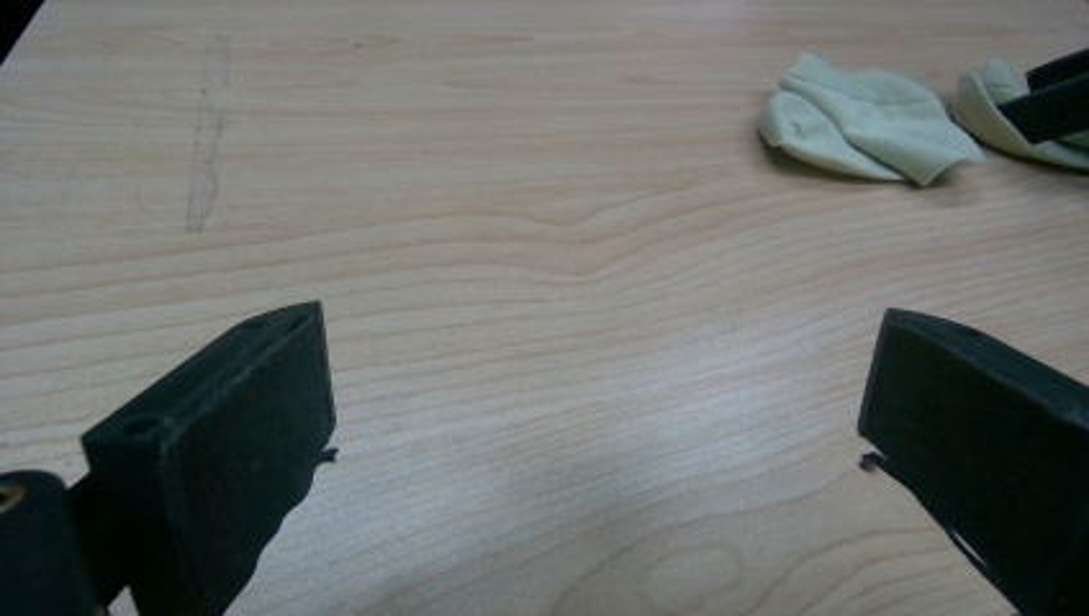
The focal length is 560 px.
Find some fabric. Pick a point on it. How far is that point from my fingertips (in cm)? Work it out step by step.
Where the fingertips would meet: pixel (592, 345), depth ≈ 11.4 cm
Fabric: pixel (887, 116), depth ≈ 26.3 cm
Forward = object depth - fingertip depth = 26.3 - 11.4 = 14.9 cm
Right of the fingertips ≈ 15.3 cm
Down from the fingertips ≈ -9.9 cm
Total distance = √(forward² + right² + down²) = √(14.9² + 15.3² + (-9.9)²) = 23.5 cm
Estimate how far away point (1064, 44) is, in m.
0.416
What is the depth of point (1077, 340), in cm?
18.7
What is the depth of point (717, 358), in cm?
16.4
